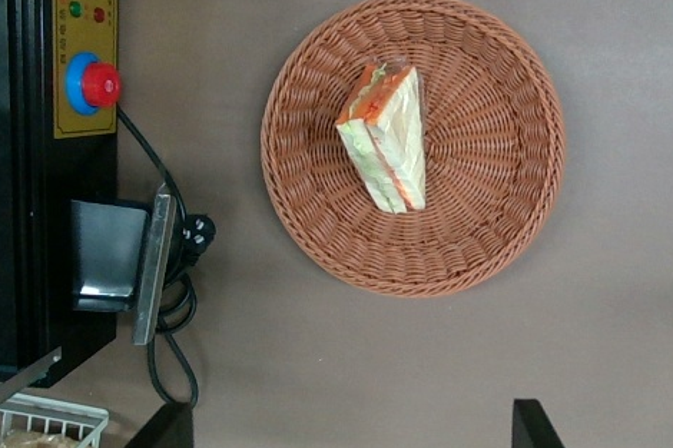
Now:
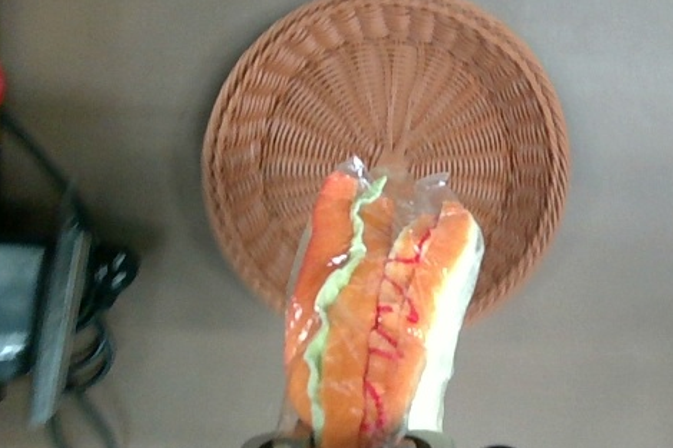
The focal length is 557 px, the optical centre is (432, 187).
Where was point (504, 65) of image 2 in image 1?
[504, 55]
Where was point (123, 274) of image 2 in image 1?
[202, 237]
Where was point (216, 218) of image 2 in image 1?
[272, 188]
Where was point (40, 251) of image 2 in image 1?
[143, 214]
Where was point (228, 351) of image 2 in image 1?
[285, 307]
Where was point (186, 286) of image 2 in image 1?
[252, 251]
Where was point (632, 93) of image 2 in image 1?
[630, 78]
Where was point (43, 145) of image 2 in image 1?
[146, 136]
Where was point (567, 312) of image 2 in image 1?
[582, 280]
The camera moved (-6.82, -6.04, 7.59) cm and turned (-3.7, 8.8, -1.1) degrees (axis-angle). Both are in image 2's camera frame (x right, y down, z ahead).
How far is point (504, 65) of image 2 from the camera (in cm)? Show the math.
Same point in image 1: (504, 55)
Lens distortion: small
Corrected for the turn = (504, 55) rotated by (3.7, -8.8, 1.1) degrees = (421, 18)
Disparity in x = 421 - 504 = -83 px
Pixels from centre = 421 - 432 = -11 px
Depth = (focal length · move right - pixels from centre · move ahead) / disparity = (557 · (-6.82) - (-11) · 7.59) / (-83) = (-3798.74 - (-83.49)) / (-83) = -3715.25 / (-83) = 44.8 cm
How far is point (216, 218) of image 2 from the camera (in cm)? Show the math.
Same point in image 1: (272, 188)
Lens distortion: small
Corrected for the turn = (272, 188) rotated by (3.7, -8.8, 1.1) degrees = (174, 147)
Disparity in y = 147 - 218 = -71 px
Pixels from centre = 147 - 187 = -40 px
Depth = (focal length · move down - pixels from centre · move ahead) / disparity = (557 · (-6.04) - (-40) · 7.59) / (-71) = (-3364.28 - (-303.6)) / (-71) = -3060.68 / (-71) = 43.1 cm
